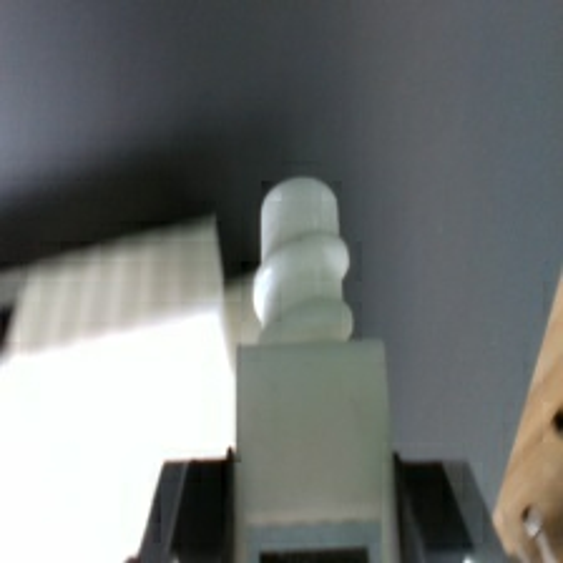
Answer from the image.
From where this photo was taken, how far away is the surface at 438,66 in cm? 15.6
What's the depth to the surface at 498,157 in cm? 17.8
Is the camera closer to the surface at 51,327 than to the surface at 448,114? Yes
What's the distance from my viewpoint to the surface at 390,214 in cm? 17.6
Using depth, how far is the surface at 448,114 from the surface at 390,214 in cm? 3.3
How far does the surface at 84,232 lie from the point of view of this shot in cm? 14.9
